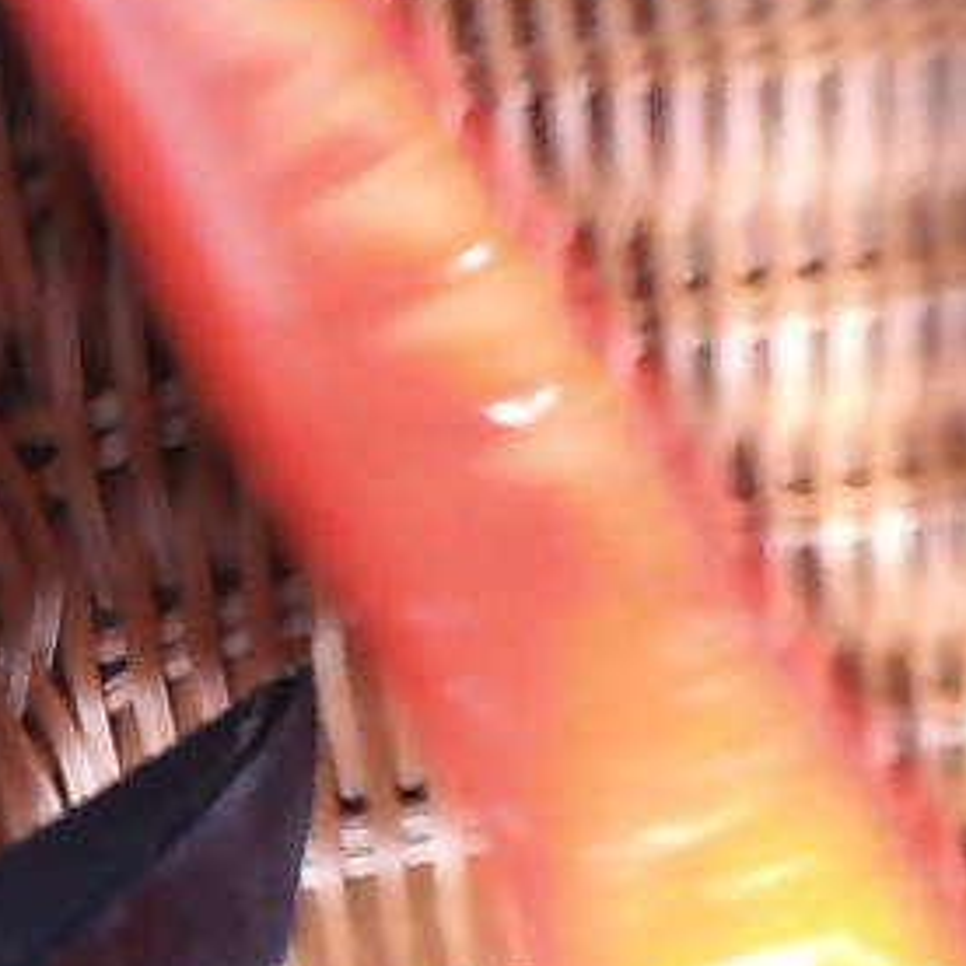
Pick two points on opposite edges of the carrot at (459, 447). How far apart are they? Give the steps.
True size: about 2.9 cm
Edges: (294, 541), (620, 357)
Size in the image = sqrt((620 - 294)^2 + (541 - 357)^2) = 374 px
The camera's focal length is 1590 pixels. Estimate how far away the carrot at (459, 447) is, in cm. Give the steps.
Depth = focal length * true size / size in the image = 1590 * 2.9 / 374 = 12.3 cm
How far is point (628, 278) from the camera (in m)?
0.149
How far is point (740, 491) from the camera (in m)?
0.154
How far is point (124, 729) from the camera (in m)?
0.142
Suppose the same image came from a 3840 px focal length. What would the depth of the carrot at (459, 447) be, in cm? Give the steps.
Depth = focal length * true size / size in the image = 3840 * 2.9 / 374 = 29.8 cm
